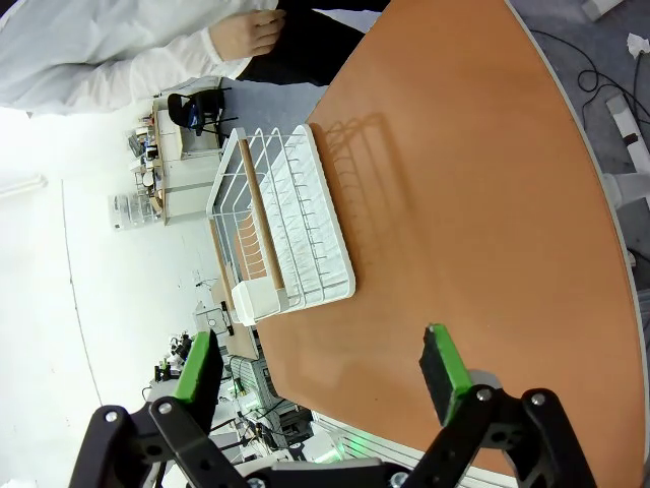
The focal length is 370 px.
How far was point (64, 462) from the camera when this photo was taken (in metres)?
3.175

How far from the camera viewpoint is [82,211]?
4255 mm

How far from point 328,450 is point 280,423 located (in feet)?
4.618

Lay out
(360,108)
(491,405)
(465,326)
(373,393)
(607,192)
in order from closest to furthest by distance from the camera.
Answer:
(491,405)
(607,192)
(465,326)
(360,108)
(373,393)

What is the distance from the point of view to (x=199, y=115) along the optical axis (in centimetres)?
362.1

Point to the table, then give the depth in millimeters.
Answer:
(477,225), 361 millimeters

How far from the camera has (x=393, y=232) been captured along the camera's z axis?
49.9 centimetres

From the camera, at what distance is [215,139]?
4148 millimetres

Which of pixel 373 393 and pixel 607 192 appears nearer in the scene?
pixel 607 192

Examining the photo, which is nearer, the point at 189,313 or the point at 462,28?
the point at 462,28

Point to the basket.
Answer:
(285, 225)

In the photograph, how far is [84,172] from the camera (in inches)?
166.74

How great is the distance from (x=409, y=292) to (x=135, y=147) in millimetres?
4172

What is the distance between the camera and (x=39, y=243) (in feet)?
12.551

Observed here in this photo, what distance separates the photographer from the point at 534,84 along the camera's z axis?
264mm

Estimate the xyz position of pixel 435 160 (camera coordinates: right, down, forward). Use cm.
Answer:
(12.5, -10.4, 40.0)

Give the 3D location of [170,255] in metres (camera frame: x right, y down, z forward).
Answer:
(-2.134, 0.061, 4.744)

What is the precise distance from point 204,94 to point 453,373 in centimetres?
420.5

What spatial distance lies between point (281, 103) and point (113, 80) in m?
2.318
